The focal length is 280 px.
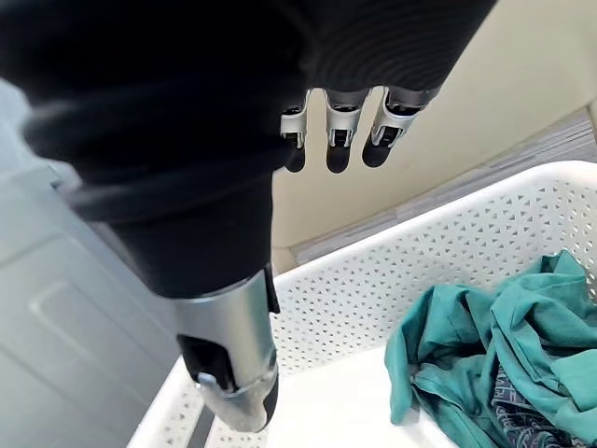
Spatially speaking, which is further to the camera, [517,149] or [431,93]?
[517,149]

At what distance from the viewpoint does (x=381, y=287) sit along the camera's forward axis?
30.2cm

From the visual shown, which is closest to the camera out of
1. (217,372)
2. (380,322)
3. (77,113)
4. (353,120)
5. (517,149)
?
(77,113)

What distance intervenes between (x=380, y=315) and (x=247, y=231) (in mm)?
293

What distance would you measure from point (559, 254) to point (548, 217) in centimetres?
3.6

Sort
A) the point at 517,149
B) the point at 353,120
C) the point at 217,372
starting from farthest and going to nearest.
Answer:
the point at 517,149
the point at 353,120
the point at 217,372

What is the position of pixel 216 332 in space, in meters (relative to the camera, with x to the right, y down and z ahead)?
(-0.018, 0.024, 0.068)

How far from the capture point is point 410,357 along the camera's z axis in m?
0.289

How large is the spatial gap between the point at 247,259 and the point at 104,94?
0.038m

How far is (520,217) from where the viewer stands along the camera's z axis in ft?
0.844

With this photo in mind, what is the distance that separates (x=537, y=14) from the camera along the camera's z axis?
23.4 centimetres

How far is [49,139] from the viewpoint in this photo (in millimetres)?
43

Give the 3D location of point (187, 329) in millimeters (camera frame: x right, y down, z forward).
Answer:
(-25, 23, 66)

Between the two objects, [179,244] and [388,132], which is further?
[388,132]

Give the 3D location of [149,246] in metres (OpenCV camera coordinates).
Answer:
(-0.027, 0.002, 0.054)

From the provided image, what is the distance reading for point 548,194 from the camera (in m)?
0.243

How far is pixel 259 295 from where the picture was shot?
0.070 meters

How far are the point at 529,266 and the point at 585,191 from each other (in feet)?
0.260

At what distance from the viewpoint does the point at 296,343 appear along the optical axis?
1.127 ft

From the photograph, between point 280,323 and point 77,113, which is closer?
point 77,113

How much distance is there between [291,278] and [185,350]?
0.812 feet

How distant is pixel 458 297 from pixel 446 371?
6.8cm

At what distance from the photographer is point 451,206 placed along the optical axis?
0.264 m
